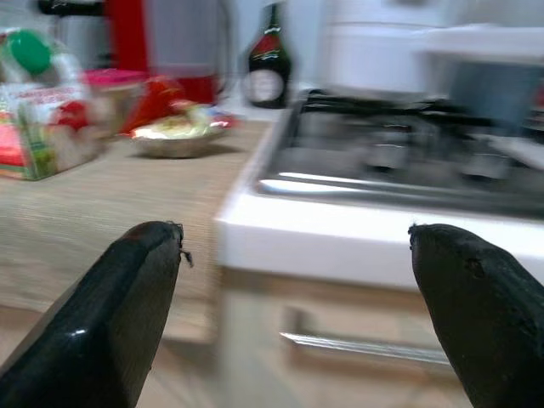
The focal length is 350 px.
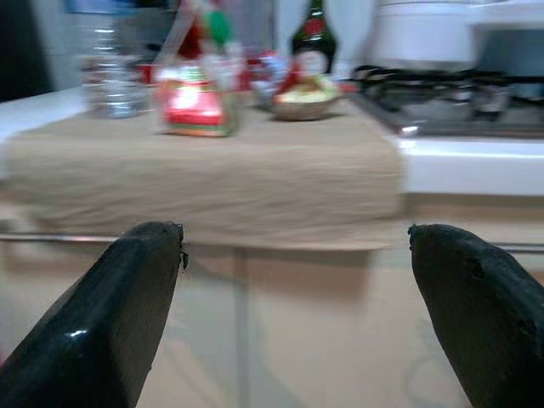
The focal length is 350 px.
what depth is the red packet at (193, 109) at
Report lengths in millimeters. Close to 290 mm.
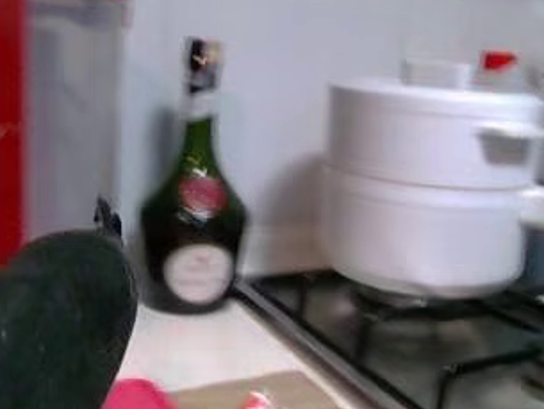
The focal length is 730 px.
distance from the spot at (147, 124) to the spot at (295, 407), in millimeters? It comes to 307 mm.
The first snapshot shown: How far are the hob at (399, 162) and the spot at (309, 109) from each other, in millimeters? About 264 mm, straight-line.
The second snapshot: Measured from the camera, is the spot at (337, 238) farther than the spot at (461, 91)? no
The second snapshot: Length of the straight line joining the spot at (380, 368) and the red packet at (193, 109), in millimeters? About 348 mm, straight-line.
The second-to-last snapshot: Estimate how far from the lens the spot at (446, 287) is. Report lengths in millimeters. Looks like 83 mm.
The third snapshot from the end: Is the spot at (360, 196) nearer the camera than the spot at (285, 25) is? yes
